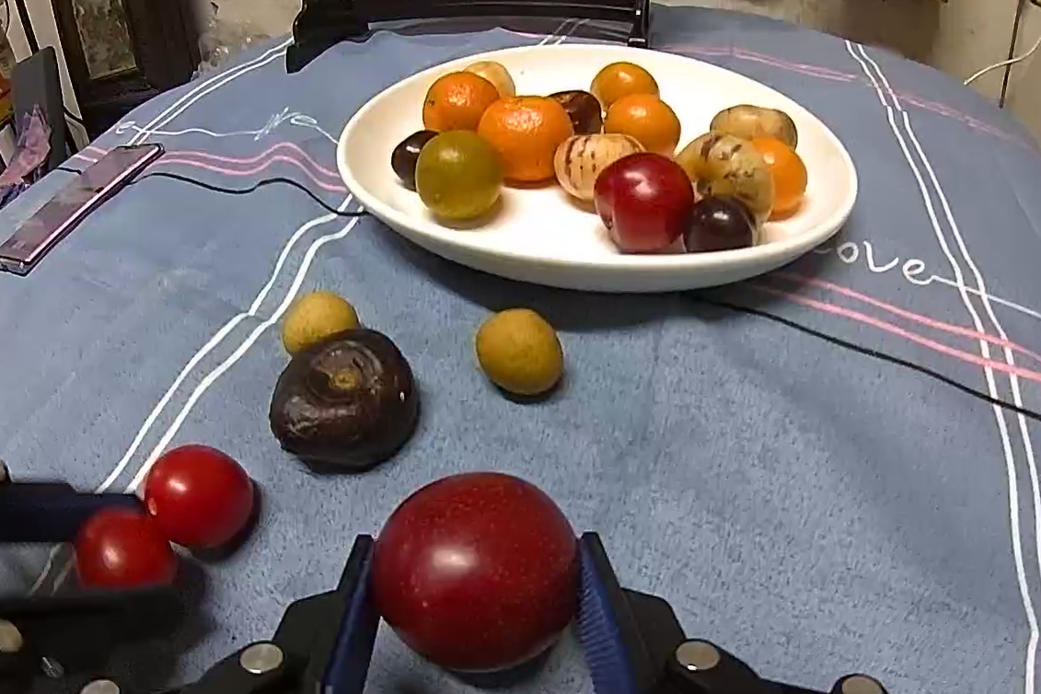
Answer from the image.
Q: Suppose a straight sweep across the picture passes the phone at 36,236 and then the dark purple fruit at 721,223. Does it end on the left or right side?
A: Right
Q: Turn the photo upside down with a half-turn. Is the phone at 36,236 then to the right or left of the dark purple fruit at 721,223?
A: Right
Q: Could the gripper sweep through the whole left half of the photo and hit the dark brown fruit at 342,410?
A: Yes
